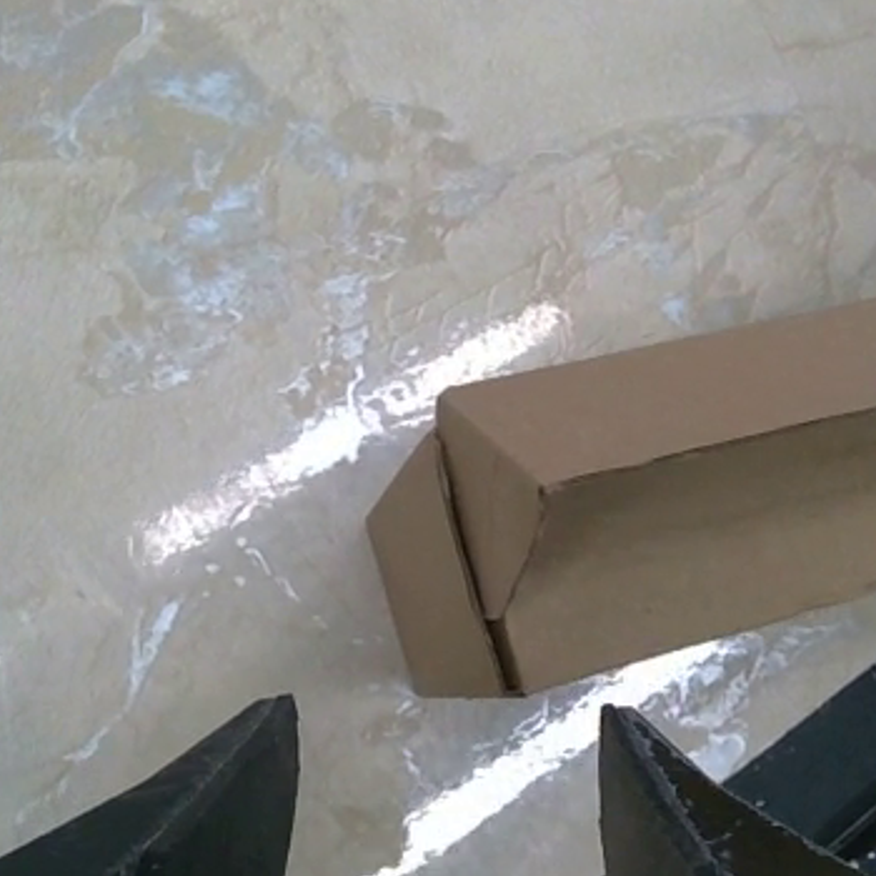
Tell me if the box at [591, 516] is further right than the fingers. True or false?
true
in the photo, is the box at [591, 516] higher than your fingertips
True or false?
true
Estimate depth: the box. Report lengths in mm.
176 millimetres
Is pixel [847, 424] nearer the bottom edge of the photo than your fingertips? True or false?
false
